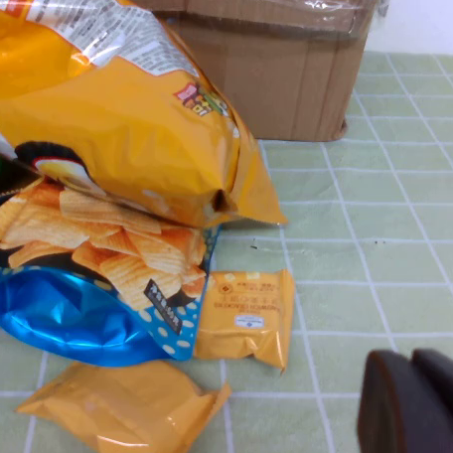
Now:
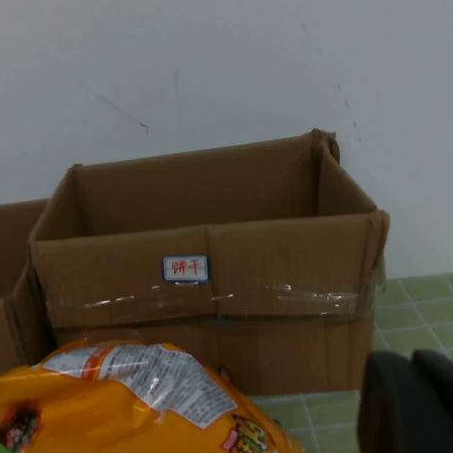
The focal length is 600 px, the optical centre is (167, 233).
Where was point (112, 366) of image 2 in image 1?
[48, 4]
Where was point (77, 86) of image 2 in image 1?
out of view
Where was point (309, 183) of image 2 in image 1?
out of view
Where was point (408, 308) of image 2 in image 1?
[391, 78]
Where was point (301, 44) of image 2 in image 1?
out of view
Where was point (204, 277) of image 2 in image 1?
out of view
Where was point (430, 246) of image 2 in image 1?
[429, 18]
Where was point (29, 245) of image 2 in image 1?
out of view
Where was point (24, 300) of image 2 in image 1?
out of view
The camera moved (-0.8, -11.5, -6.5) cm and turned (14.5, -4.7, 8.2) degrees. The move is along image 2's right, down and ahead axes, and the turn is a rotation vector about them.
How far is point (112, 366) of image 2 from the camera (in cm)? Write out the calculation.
Same point in image 1: (48, 4)
Lens distortion: small
Corrected for the turn = (48, 4) rotated by (-14.5, 4.7, -8.2) degrees = (85, 181)
Disparity in y = 181 − 366 = -185 px
Pixels from centre = 181 − 233 = -52 px
Depth = (focal length × move down − pixels from centre × move ahead) ÷ disparity = (600 × (-11.5) − (-52) × (-6.5)) ÷ (-185) = (-6900 − 338) ÷ (-185) = -7238 ÷ (-185) = 39.1 cm
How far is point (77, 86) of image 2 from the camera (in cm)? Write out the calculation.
Same point in image 1: out of view, so can't triangulate
Estimated depth ≈ 64.3 cm
